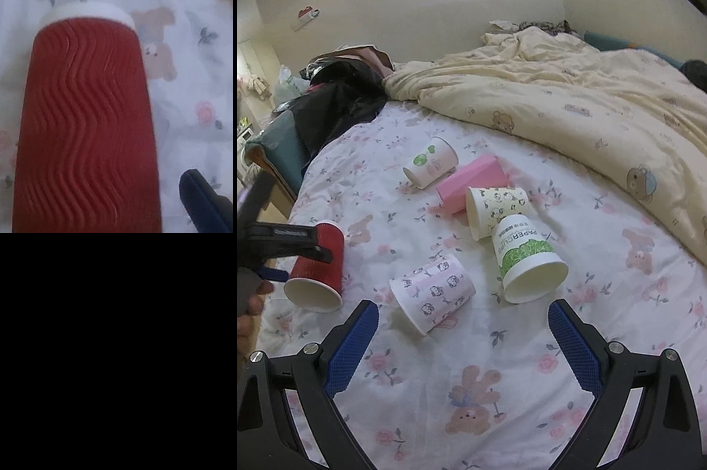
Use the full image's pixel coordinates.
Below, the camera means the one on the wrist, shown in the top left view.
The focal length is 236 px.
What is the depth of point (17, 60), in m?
0.153
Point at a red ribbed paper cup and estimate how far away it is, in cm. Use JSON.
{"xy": [87, 142], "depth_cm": 9.1}
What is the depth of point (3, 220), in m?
0.143
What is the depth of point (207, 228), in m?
0.077
